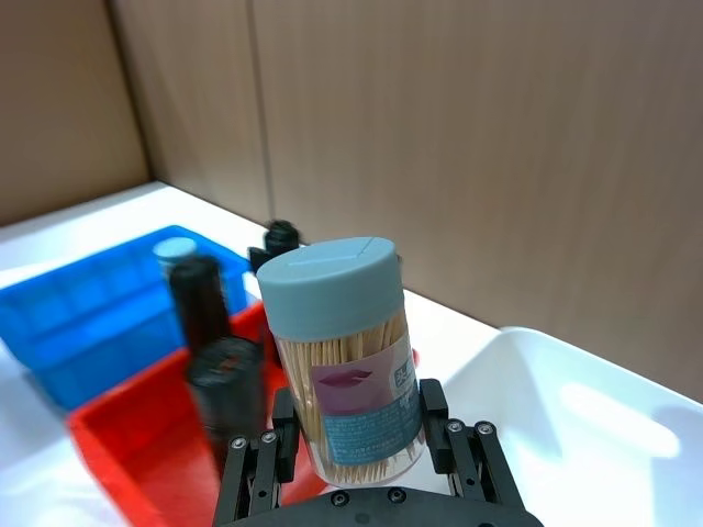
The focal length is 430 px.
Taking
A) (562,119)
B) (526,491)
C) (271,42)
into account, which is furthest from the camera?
(271,42)

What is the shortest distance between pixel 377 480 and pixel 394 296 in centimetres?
6.1

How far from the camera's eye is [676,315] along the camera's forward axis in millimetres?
394

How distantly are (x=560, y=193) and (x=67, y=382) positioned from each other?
0.50 m

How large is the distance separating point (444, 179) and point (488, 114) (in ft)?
0.29

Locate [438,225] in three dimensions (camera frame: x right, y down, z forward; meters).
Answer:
(0.109, -0.047, 0.526)

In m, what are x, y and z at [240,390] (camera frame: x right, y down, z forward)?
(-0.062, 0.071, 0.243)

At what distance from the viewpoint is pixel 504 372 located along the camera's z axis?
1.197 ft

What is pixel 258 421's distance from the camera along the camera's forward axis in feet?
0.87

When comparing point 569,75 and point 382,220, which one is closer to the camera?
point 569,75

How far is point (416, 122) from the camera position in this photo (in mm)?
489

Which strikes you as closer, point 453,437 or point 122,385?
point 453,437

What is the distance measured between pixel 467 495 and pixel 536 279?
15.64 inches

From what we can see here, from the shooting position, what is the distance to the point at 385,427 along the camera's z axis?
5.35 inches

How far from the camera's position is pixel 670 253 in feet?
1.24

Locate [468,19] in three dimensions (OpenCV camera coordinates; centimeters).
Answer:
(11.3, -23.2, 40.6)

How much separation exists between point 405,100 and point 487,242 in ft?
0.61

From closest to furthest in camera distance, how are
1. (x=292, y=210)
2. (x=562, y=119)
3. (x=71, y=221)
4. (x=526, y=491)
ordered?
1. (x=526, y=491)
2. (x=562, y=119)
3. (x=292, y=210)
4. (x=71, y=221)

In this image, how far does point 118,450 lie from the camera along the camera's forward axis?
367 mm

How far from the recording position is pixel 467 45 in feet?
1.37

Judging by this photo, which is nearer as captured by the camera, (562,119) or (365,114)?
(562,119)

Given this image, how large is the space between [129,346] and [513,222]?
1.375 ft

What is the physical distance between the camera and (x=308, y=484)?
30.6 cm
